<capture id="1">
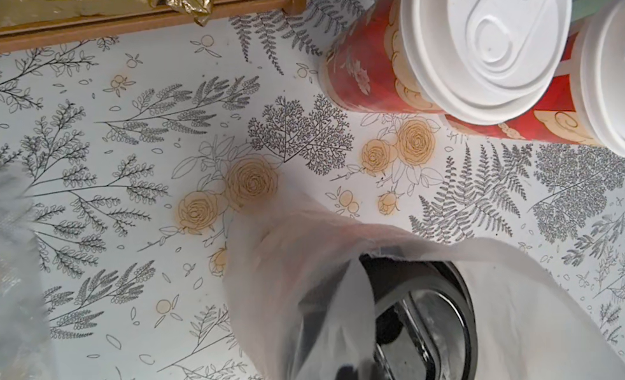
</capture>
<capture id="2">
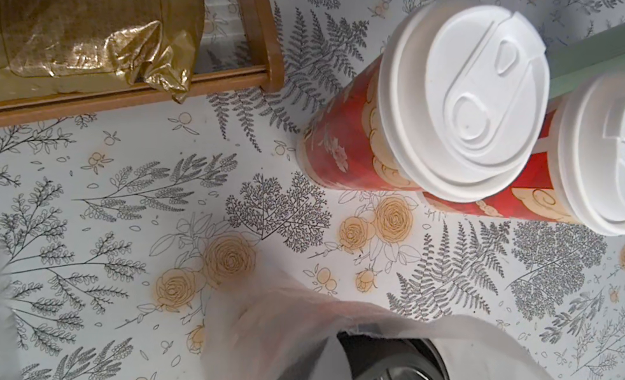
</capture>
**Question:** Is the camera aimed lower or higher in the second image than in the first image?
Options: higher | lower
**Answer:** higher

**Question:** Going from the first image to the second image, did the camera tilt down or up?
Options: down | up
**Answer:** up

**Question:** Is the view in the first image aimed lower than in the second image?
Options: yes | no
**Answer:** yes

